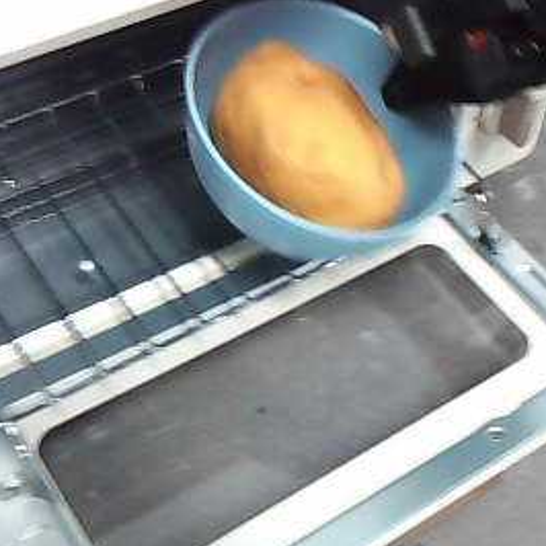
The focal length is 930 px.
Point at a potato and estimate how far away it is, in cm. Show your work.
Location: (304, 134)
Endpoints: (226, 78), (399, 207)
Span in the image = sqrt((399 - 226)^2 + (207 - 78)^2) = 216 px
Physical span: about 9.3 cm
Depth = focal length * physical span / span in the image = 930 * 9.3 / 216 = 40.0 cm
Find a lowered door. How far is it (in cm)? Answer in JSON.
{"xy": [288, 409], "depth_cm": 46.9}
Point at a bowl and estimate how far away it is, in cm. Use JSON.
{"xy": [212, 126], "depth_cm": 41.2}
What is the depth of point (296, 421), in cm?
46.5
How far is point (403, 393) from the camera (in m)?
0.479
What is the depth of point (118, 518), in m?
0.430
